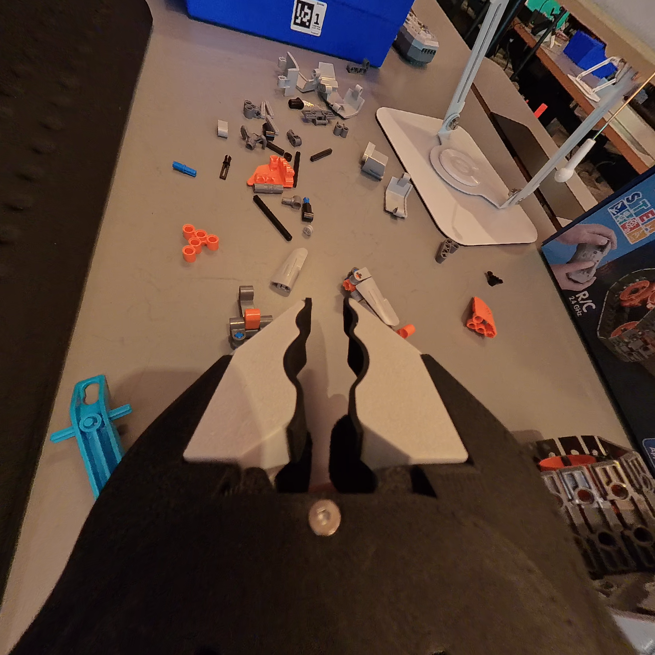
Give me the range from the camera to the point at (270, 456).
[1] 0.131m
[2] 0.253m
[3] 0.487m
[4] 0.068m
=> [4]
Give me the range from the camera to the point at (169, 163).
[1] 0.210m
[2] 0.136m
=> [1]
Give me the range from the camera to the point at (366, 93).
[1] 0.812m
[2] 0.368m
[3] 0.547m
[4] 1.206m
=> [2]
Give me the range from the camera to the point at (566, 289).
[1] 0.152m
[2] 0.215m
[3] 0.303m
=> [3]
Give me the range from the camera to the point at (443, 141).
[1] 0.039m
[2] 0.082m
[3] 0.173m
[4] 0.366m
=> [4]
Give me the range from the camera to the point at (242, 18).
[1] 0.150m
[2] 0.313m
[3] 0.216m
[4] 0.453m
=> [2]
